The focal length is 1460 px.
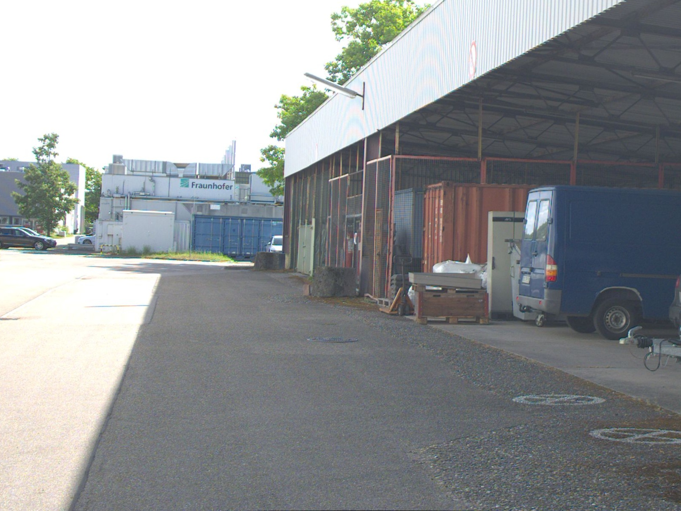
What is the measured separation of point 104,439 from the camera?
10.7 m

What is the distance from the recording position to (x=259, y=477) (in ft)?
30.2

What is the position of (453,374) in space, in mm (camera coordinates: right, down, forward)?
(1258, 1312, 16213)

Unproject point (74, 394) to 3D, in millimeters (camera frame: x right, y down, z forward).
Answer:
(-2465, 1281, 13554)

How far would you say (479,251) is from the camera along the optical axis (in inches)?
1144

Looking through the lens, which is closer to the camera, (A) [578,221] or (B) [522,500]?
(B) [522,500]

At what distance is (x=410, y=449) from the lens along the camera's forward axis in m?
10.4

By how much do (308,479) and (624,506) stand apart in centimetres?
197

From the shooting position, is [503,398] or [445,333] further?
[445,333]

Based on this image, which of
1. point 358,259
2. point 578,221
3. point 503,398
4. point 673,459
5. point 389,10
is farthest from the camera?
point 389,10

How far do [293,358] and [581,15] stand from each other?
5.26m

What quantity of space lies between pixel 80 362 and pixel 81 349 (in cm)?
169

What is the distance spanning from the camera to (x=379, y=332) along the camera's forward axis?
74.7 feet

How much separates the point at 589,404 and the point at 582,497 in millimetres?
4829

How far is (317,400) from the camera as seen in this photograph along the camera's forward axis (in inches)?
527

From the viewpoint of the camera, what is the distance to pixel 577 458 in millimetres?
10081

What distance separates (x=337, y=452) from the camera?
10.2m

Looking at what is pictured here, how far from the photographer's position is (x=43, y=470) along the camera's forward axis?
9.31m

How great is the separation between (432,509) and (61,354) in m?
10.3

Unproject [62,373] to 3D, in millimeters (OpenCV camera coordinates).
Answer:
(-2943, 1238, 15460)

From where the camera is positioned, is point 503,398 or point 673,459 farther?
point 503,398

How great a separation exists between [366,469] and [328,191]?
1662 inches

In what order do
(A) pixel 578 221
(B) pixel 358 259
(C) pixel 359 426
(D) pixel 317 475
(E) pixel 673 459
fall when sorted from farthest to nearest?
1. (B) pixel 358 259
2. (A) pixel 578 221
3. (C) pixel 359 426
4. (E) pixel 673 459
5. (D) pixel 317 475
